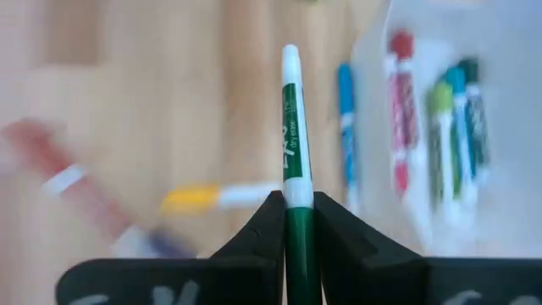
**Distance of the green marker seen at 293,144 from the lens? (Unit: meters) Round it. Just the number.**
0.10

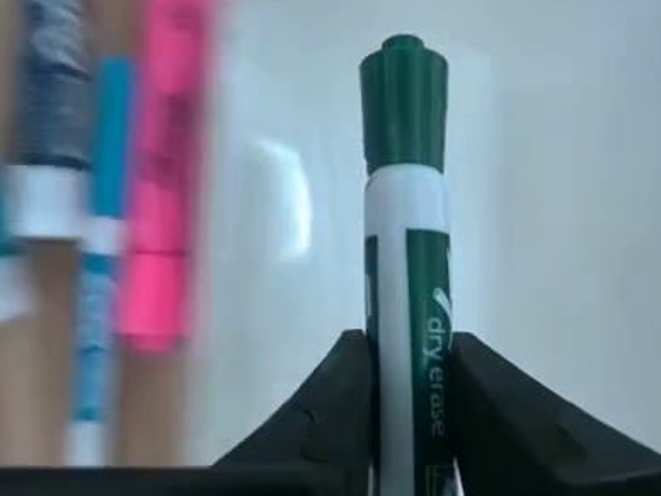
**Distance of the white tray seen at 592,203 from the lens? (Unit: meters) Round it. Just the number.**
0.24

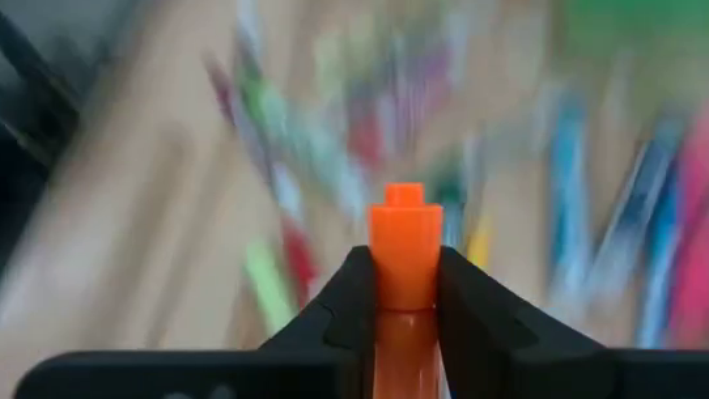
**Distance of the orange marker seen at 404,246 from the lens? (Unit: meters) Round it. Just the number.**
0.09

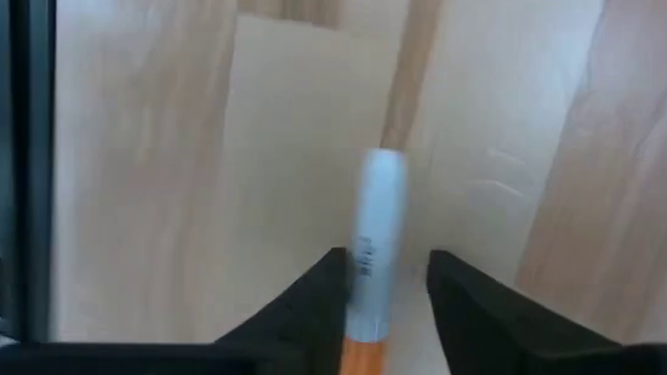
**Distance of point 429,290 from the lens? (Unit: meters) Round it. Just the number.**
0.10

